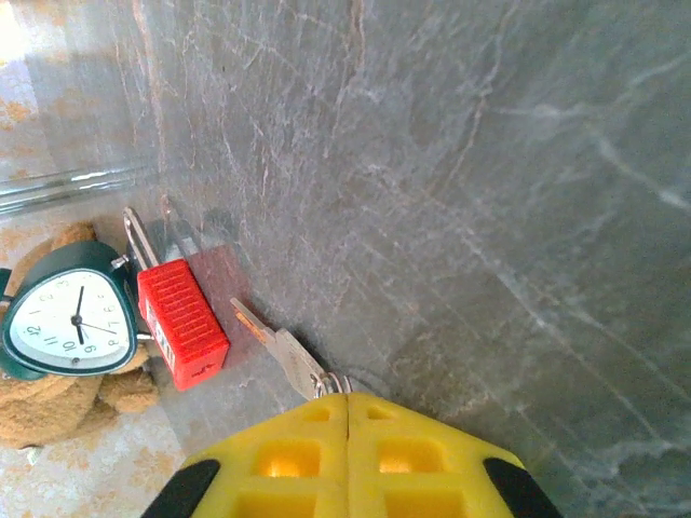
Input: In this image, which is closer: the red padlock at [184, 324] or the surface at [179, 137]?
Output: Should be the surface at [179, 137].
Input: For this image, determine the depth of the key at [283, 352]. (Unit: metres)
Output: 0.120 m.
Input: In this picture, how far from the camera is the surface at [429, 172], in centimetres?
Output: The camera is 6.2 cm from the surface at [429, 172].
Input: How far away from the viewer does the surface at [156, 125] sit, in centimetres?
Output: It's about 15.5 cm away.
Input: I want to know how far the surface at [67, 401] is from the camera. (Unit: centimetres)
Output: Close to 39.4 cm.
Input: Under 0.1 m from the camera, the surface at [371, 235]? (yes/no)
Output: yes
